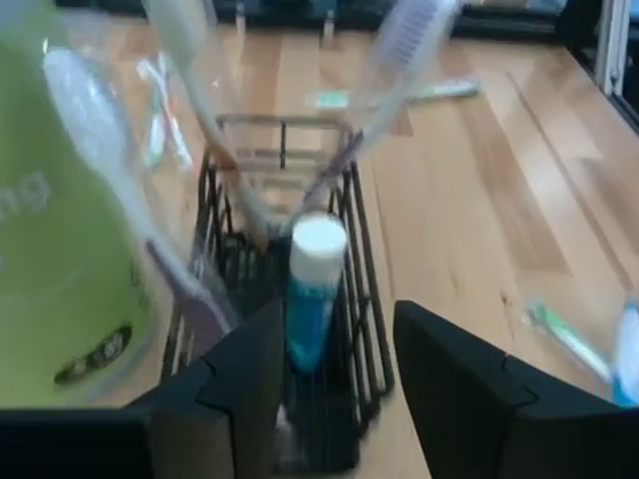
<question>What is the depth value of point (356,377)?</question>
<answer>approx. 225 mm</answer>
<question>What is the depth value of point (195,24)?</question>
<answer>approx. 146 mm</answer>
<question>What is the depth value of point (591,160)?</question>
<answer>approx. 406 mm</answer>
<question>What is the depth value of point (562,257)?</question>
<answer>approx. 322 mm</answer>
